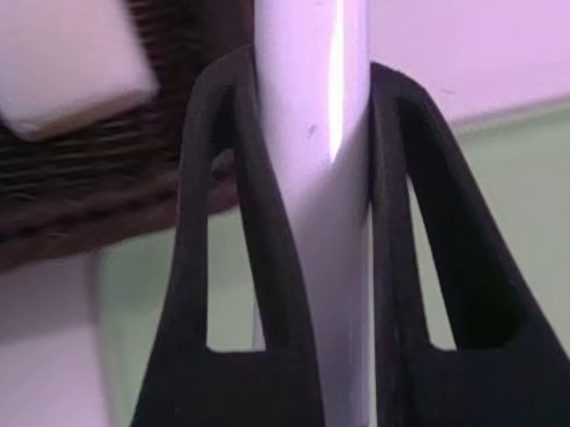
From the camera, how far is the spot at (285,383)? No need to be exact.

The spot at (285,383) sits 8 centimeters from the camera.

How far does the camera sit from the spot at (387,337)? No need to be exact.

In camera coordinates, the spot at (387,337) has a depth of 9 centimeters.

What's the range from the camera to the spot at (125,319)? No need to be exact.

The camera sees the spot at (125,319) at a depth of 35 centimeters.

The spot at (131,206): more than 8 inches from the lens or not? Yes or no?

yes

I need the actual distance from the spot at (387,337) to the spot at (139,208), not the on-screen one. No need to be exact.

The spot at (387,337) and the spot at (139,208) sit about 18 centimeters from each other.

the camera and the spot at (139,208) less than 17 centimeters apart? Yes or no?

no

